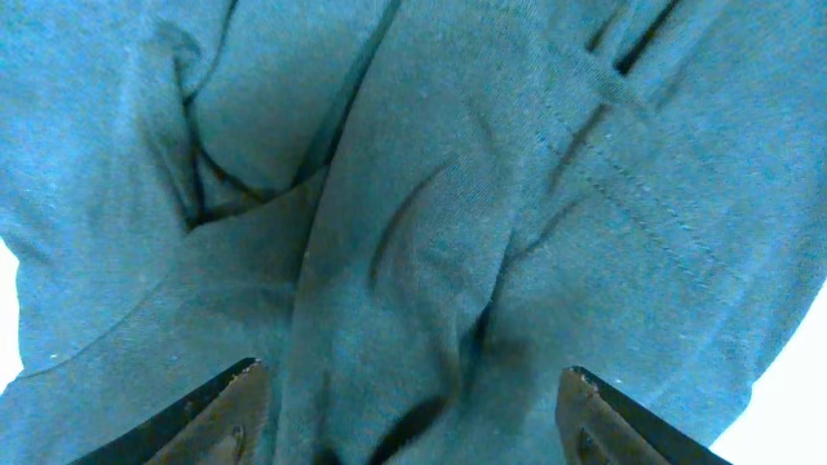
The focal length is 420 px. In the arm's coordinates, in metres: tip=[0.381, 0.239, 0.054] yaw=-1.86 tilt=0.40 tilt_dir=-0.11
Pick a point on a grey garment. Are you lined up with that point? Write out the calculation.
Grey garment: at (566, 218)
Spot straight below the gripper: (418, 346)
Offset right in the image ≈ 0.042 m
Offset up in the image ≈ 0.037 m
Image right, in the arm's axes = (cos(yaw), sin(yaw)) = (cos(-1.86), sin(-1.86)) = (-0.285, -0.958)
Image up, in the arm's axes = (-sin(yaw), cos(yaw)) = (0.958, -0.285)
Move = offset right × image right + offset up × image up = 0.042 × (-0.285, -0.958) + 0.037 × (0.958, -0.285) = (0.023, -0.051) m
Goal = tip + move = (0.381, 0.239) + (0.023, -0.051) = (0.404, 0.188) m
Distance to move = √(0.023² + (-0.051)²) = 0.056 m
Lined up (within 0.02 m)? 0.056 ≥ 0.02, so no
